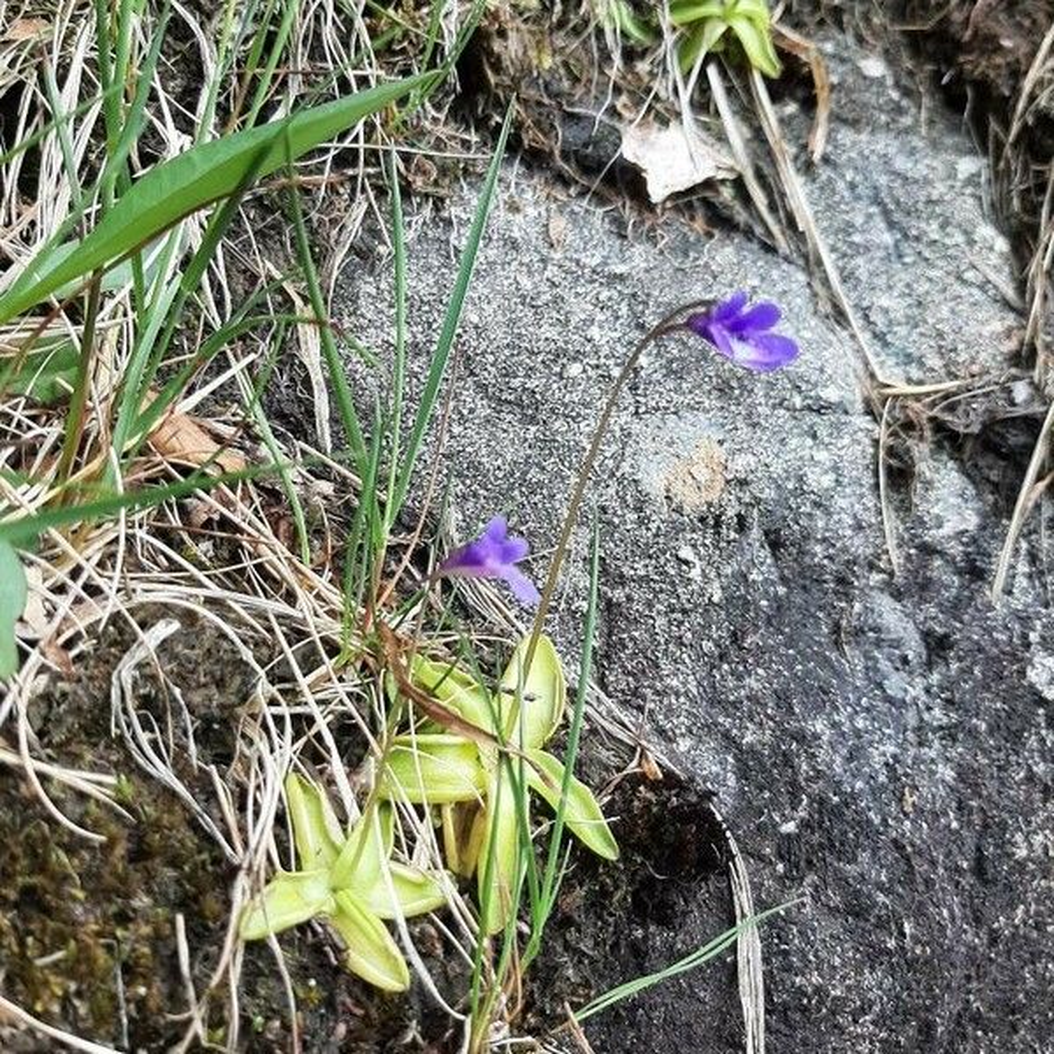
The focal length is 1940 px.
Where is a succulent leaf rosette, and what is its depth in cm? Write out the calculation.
Position in the image: (494, 773)
Edge pixels: (466, 671), (508, 921)
Apparent size = √((508 − 466)² + (921 − 671)²) = 254 px
Physical size ≈ 4.2 cm
Distance = focal length × physical size / apparent size = 1940 × 4.2 / 254 = 32.1 cm
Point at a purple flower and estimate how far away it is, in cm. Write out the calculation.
Position in the image: (745, 332)
Edge pixels: (689, 315), (796, 357)
Apparent size = √((796 − 689)² + (357 − 315)²) = 115 px
Physical size ≈ 1.8 cm
Distance = focal length × physical size / apparent size = 1940 × 1.8 / 115 = 30.4 cm
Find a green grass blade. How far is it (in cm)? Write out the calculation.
Position in the image: (452, 318)
Edge pixels: (392, 519), (512, 108)
Apparent size = √((512 − 392)² + (519 − 108)²) = 428 px
Physical size ≈ 7.1 cm
Distance = focal length × physical size / apparent size = 1940 × 7.1 / 428 = 32.2 cm
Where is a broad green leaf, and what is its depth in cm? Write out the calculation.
Position in the image: (498, 856)
Edge pixels: (494, 931), (503, 768)
Apparent size = √((503 − 494)² + (931 − 768)²) = 163 px
Physical size ≈ 2.7 cm
Distance = focal length × physical size / apparent size = 1940 × 2.7 / 163 = 32.1 cm
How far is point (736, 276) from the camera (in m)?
0.408
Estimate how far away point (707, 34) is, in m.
0.415
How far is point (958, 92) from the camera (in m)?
0.438
